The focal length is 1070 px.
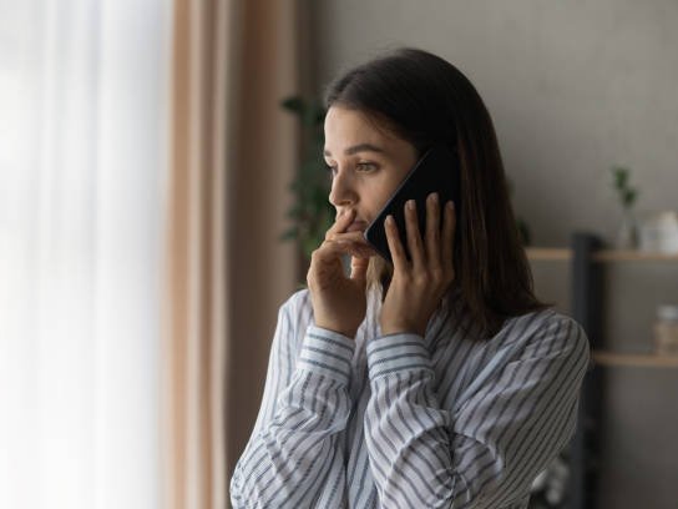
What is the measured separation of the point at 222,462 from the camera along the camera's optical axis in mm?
2957

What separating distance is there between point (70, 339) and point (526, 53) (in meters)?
1.79

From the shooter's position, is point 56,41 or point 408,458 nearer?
point 408,458

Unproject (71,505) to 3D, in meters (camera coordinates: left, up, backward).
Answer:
(0.60, -0.56, -2.40)

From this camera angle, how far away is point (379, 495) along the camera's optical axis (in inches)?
46.1

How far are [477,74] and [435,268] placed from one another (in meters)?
2.31

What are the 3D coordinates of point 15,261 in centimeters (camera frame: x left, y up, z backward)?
(67, -1, -220)

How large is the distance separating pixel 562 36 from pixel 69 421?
1.97m

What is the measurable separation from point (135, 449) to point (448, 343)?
1560 mm

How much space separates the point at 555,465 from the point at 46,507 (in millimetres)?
1556

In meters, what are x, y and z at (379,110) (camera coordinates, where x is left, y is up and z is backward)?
(-0.05, 0.16, -1.22)

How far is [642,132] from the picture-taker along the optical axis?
131 inches

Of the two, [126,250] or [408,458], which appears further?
[126,250]

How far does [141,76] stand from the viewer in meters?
2.71

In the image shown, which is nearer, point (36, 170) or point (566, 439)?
point (566, 439)

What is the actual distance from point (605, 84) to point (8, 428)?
83.5 inches

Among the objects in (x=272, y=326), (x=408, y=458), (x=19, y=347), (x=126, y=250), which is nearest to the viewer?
(x=408, y=458)

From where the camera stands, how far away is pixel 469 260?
126 centimetres

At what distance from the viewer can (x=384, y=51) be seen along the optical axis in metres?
1.34

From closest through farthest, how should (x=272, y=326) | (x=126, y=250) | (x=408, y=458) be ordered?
(x=408, y=458), (x=126, y=250), (x=272, y=326)

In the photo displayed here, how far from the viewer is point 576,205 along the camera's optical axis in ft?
11.1

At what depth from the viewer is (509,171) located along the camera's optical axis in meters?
3.44

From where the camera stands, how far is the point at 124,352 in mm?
2623
